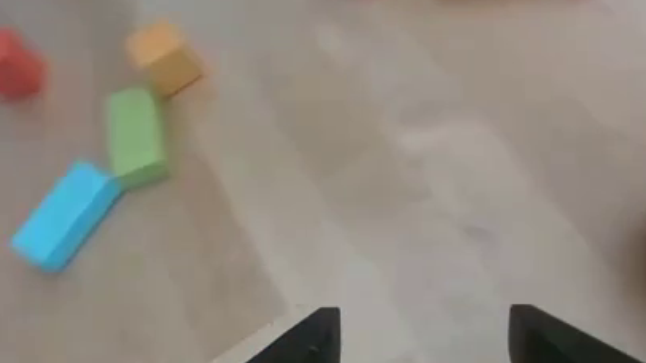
> Which has fewer pixel columns between it and the image's left edge: the small orange block at [166, 59] or the blue block at [51, 234]?
the blue block
> Suppose the red block at [2, 64] gets bumped leftward in the photo. Does that move it toward the centre?
no
> To stack the small orange block at [166, 59] on top of the blue block at [51, 234], which way across the picture must the small orange block at [166, 59] be moved, left or right?
left
> In normalised coordinates running from -1 at the right edge to +1 at the left edge, is the red block at [2, 64]'s horizontal coordinate negative or positive?
positive
